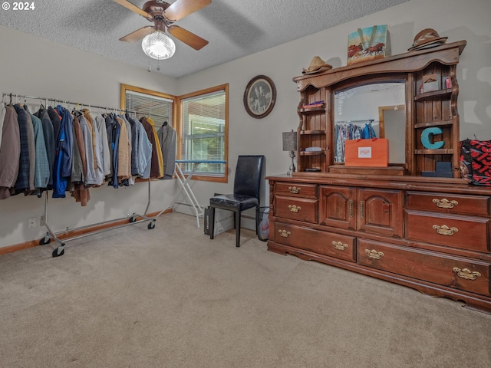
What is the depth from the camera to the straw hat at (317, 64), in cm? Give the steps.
Edges: (301, 72), (332, 65)
Real span parallel to the image plane ~ 33.4 cm
Span in pixels = sqrt((332 - 301)**2 + (72 - 65)**2) = 32 px
Focal length ~ 250 px
Distance = focal length * real span / span in pixels = 250 * 33.4 / 32 = 260.9 cm
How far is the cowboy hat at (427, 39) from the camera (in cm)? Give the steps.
Edges: (408, 49), (446, 41)
Real span parallel to the image plane ~ 32.4 cm
Span in pixels = sqrt((446 - 408)**2 + (49 - 41)**2) = 39 px
Distance = focal length * real span / span in pixels = 250 * 32.4 / 39 = 207.7 cm
